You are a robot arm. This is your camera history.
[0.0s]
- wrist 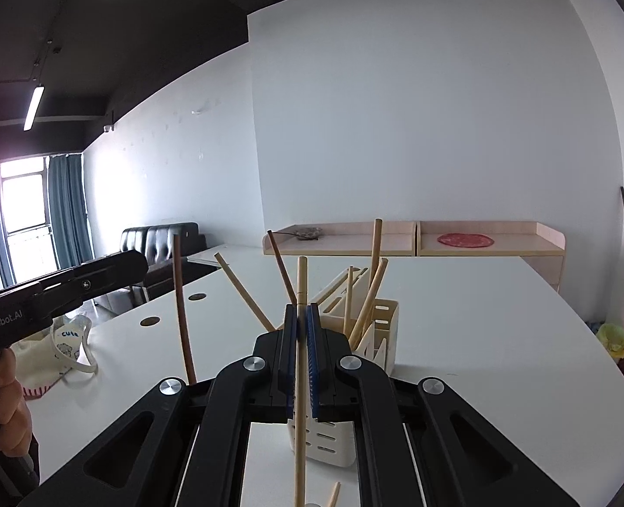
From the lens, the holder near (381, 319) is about 0.4 m away.
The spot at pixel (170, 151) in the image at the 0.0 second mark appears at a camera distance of 2.4 m.
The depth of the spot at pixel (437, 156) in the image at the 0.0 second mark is 1.3 m.
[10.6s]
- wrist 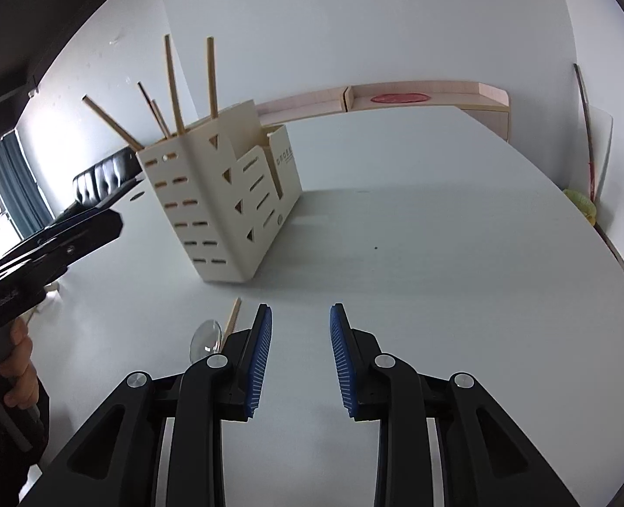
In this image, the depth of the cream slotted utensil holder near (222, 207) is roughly 0.2 m.
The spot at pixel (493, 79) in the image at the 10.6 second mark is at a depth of 1.0 m.
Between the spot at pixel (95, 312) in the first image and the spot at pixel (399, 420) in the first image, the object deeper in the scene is the spot at pixel (95, 312) in the first image.
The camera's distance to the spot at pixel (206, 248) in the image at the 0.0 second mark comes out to 2.5 m.
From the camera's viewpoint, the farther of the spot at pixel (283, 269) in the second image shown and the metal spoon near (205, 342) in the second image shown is the spot at pixel (283, 269) in the second image shown.
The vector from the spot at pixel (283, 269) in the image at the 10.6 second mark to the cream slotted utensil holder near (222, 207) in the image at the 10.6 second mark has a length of 0.1 m.
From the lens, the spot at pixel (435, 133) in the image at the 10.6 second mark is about 0.5 m away.
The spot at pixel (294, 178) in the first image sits 1.7 m from the camera.
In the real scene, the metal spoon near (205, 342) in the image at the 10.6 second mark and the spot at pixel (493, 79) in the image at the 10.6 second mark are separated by 1.8 m, point to point.
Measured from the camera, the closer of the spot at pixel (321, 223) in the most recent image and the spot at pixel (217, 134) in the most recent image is the spot at pixel (217, 134) in the most recent image.
